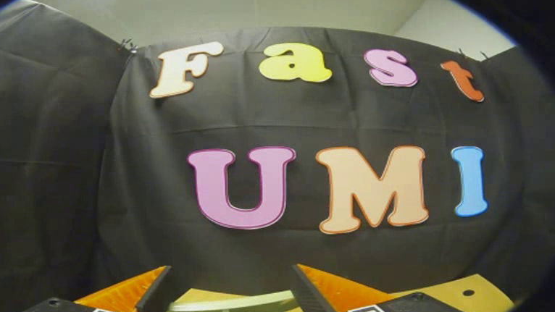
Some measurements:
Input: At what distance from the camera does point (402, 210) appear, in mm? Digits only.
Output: 583
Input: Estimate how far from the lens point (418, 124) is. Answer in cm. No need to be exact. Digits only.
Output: 63
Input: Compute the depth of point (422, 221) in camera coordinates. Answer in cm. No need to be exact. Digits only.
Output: 58
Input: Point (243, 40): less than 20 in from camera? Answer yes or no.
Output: No
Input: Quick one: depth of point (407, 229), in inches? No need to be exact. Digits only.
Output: 23
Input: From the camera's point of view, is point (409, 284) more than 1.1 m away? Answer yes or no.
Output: No
